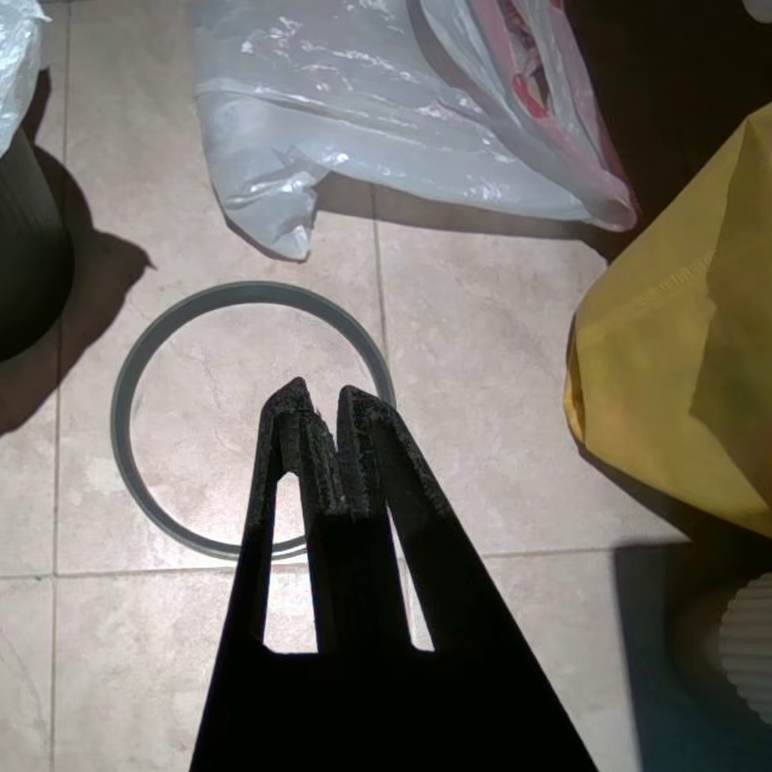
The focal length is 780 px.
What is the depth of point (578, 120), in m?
0.645
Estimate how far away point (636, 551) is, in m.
0.653
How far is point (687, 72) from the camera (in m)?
0.745
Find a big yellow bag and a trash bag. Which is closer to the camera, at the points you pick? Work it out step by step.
Big yellow bag: pixel (742, 403), depth: about 52.6 cm
Trash bag: pixel (412, 95), depth: about 69.3 cm
Compare the depths: 52.6 < 69.3
Answer: big yellow bag
